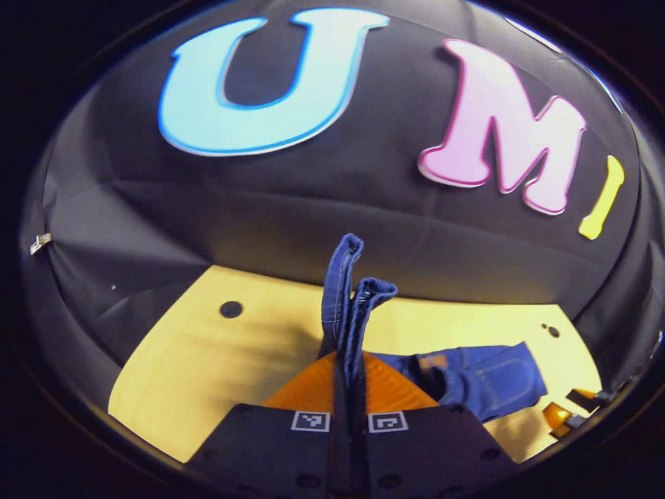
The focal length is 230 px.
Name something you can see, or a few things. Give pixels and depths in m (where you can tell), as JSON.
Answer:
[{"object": "tabletop", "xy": [206, 374], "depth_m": 0.268}, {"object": "jeans", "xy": [487, 378]}]

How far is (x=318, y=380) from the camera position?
9.9 centimetres

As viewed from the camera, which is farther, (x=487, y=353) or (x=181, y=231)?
(x=181, y=231)

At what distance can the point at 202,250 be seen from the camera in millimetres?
450

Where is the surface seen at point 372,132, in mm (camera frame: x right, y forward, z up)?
(46, 237, 166)

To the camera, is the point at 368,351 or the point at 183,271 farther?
the point at 183,271

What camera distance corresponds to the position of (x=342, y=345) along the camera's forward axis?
12.8 centimetres

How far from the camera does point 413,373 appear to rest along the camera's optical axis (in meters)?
0.284

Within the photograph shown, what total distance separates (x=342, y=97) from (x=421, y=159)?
0.136 metres

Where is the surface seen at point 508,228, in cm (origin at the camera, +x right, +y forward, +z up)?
(29.5, 28.8, 4.3)

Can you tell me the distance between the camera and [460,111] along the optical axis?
7.52 inches

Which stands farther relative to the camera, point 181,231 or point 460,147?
point 181,231

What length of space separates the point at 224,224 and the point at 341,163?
249 mm

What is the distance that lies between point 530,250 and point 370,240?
32.8 cm

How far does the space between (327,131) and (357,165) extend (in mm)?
66

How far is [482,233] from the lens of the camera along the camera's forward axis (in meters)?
0.306

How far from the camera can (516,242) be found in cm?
30.3

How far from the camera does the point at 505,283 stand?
0.382 metres
